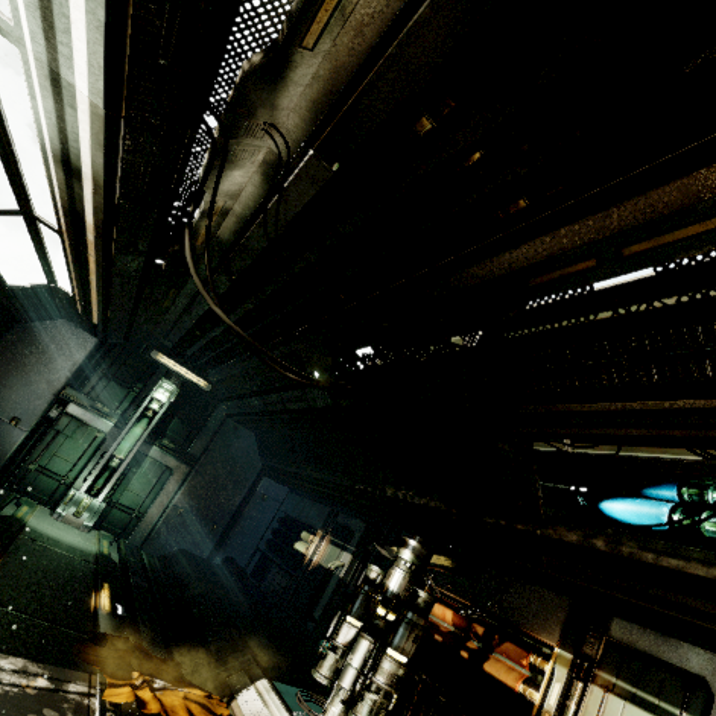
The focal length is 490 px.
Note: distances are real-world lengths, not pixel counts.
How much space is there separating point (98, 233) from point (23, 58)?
8.00 feet

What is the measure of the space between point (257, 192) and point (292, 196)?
1.21 ft

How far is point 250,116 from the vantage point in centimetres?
363

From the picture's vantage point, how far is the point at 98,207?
5121 millimetres

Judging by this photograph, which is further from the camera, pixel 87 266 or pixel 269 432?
pixel 269 432

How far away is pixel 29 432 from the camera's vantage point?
12116 mm

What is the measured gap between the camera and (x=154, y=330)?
39.0 ft

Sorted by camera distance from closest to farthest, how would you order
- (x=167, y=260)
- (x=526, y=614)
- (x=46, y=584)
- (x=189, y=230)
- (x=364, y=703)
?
(x=189, y=230)
(x=364, y=703)
(x=526, y=614)
(x=167, y=260)
(x=46, y=584)

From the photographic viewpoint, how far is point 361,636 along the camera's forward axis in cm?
559

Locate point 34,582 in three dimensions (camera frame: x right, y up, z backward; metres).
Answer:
(-4.53, -3.21, -6.99)

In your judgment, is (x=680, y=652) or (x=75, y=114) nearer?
(x=75, y=114)

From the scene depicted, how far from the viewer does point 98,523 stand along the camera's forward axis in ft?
40.8

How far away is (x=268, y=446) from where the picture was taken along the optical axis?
43.8ft

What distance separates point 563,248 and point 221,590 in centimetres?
1001

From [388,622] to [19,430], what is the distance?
10.8 metres

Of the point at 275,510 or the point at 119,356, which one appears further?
the point at 275,510

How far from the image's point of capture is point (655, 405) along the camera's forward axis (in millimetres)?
3005

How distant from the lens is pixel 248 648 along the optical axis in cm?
711

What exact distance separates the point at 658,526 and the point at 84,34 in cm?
528

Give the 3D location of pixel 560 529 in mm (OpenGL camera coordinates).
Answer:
(2062, -1756, -4618)

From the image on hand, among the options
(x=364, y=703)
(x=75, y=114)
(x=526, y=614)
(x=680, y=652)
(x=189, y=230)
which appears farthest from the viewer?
(x=526, y=614)

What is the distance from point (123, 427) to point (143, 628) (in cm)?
678

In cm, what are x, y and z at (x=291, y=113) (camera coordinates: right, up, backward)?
(-44, 165, -361)
